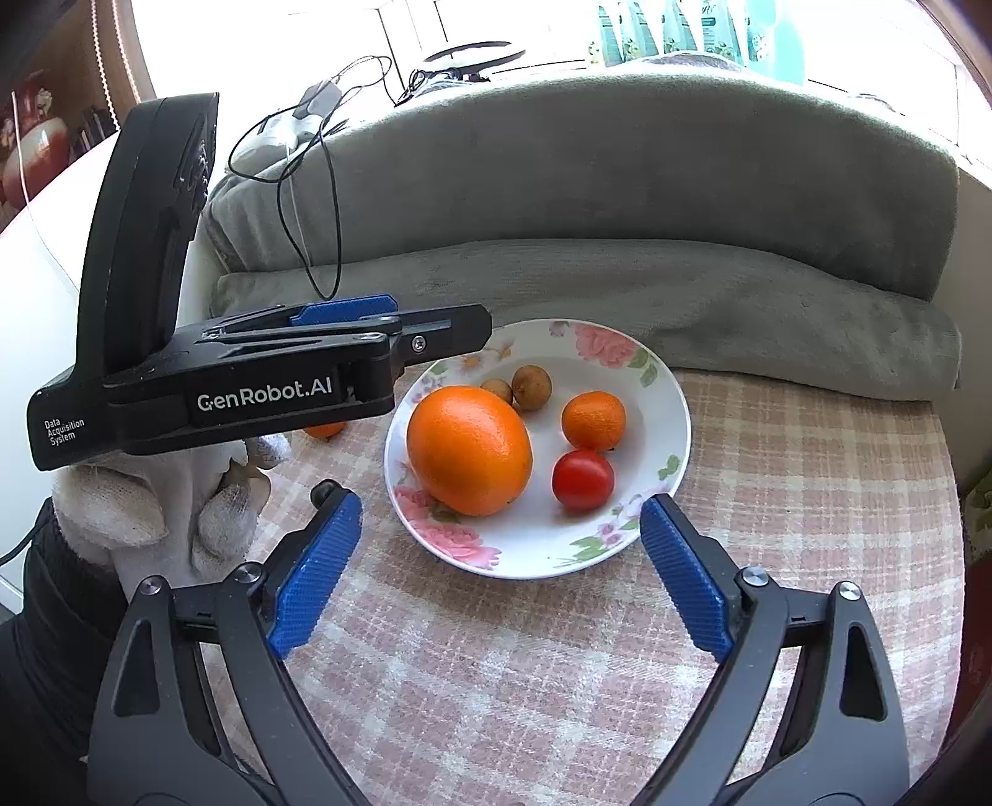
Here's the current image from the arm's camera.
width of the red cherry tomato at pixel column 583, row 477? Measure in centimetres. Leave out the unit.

3.2

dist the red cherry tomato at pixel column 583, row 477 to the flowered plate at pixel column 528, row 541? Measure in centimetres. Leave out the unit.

4.3

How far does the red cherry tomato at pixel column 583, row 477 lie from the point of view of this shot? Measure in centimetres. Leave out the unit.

18.5

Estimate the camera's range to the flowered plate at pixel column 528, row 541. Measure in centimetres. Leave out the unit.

18.2

